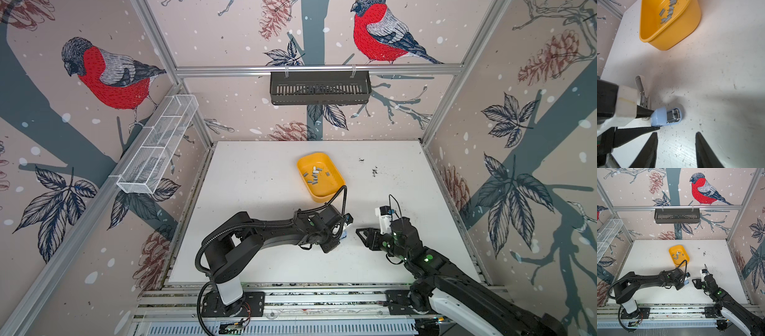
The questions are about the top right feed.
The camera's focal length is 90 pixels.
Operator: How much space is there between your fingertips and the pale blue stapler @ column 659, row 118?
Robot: around 2.4 in
